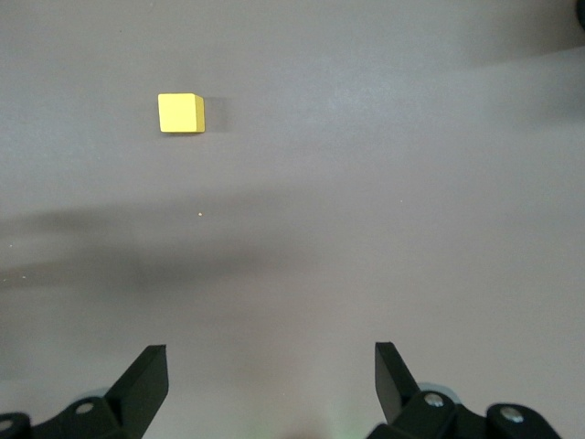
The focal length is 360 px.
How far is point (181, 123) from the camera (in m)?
0.473
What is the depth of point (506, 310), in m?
0.583
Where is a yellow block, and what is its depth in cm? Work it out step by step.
Position in the image: (182, 112)
Edge pixels: (181, 93), (181, 133)
Span in the image = 133 − 93 = 40 px
True span ≈ 5.1 cm
Distance = focal length × true span / span in the image = 360 × 5.1 / 40 = 45.9 cm
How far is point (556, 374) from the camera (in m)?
0.608
